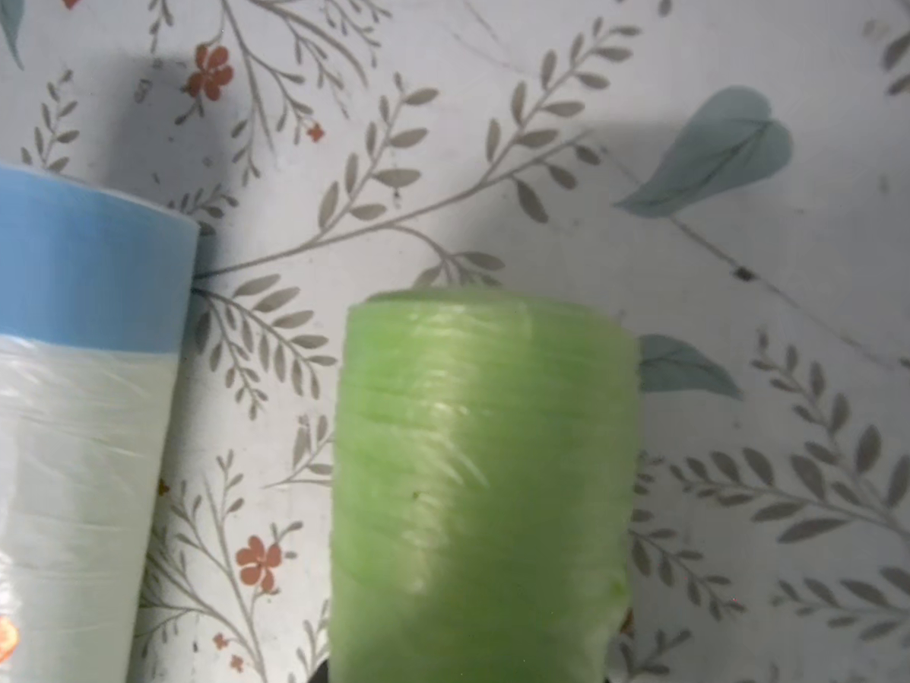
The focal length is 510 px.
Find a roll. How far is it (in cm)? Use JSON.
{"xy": [489, 385], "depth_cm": 6.3}
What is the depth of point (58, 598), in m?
0.102
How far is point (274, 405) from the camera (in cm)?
12.3
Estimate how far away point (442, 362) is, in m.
0.065
